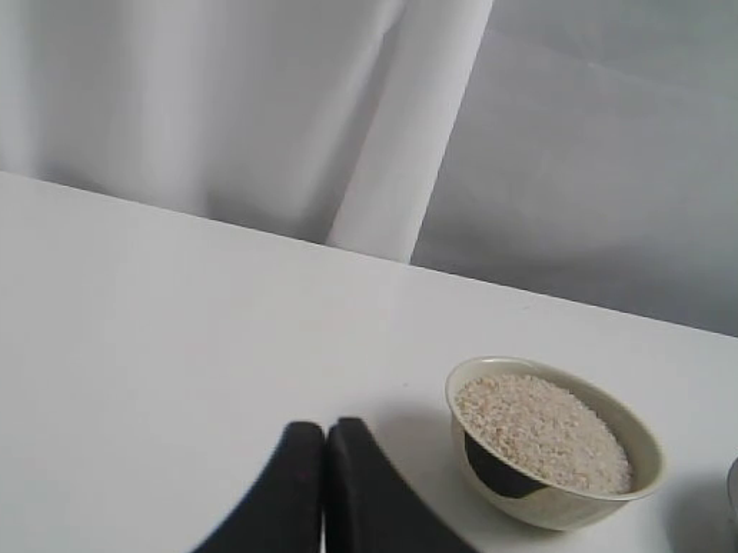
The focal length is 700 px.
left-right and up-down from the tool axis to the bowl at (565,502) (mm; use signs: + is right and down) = (123, 144)
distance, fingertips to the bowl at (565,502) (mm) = 276
